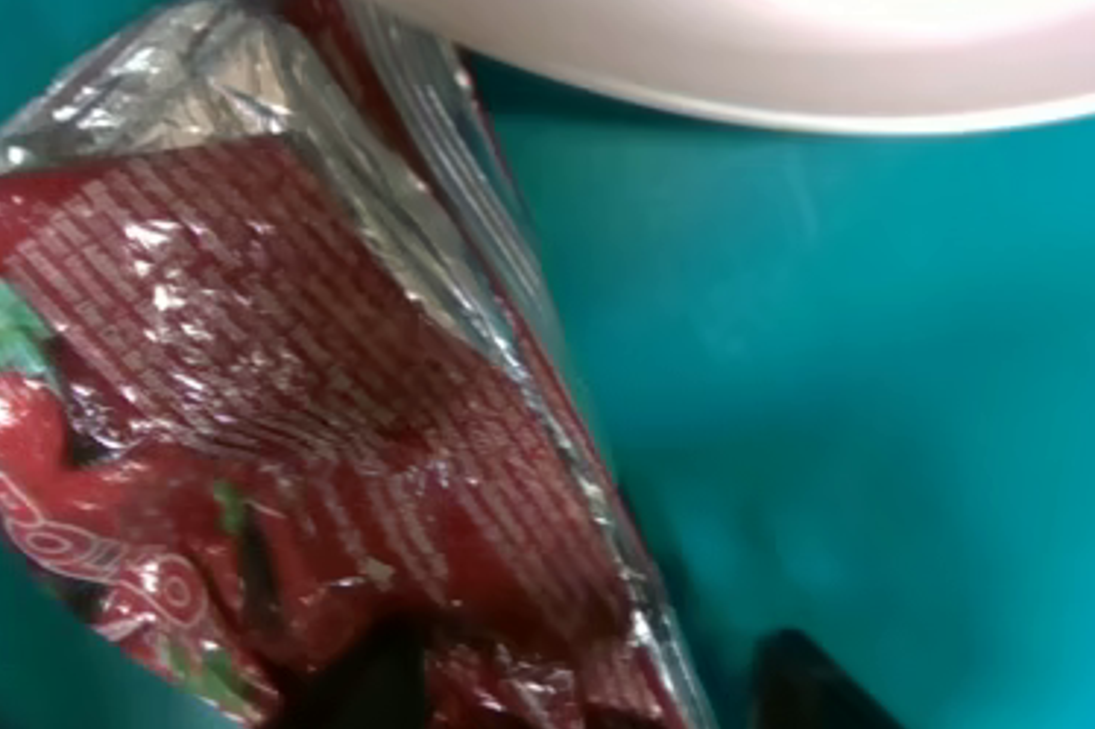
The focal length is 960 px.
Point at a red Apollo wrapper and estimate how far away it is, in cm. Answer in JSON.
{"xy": [194, 332], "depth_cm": 7.3}
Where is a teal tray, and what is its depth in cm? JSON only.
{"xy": [1040, 379], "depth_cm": 11.5}
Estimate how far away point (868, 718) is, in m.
0.07
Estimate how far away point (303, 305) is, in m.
0.07
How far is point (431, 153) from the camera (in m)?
0.08
